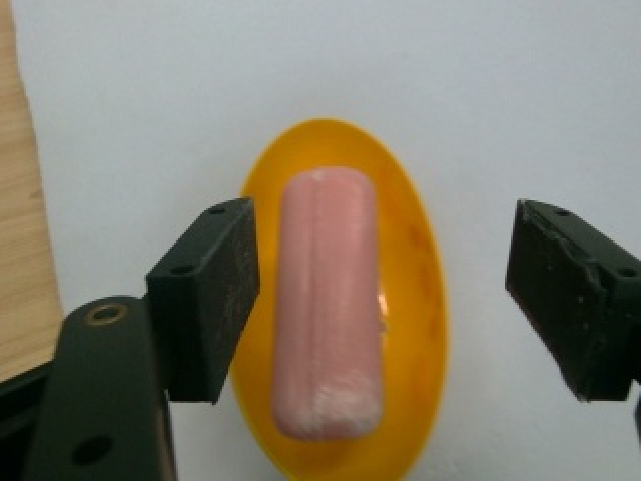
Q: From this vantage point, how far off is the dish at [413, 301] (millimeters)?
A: 155 mm.
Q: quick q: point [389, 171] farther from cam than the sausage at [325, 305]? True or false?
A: True.
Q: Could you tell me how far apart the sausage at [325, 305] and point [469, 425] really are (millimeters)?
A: Estimated: 100 mm.
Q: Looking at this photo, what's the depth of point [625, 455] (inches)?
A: It's 6.7 in away.
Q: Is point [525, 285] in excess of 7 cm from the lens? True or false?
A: True.
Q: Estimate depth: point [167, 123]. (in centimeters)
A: 23.5 cm.
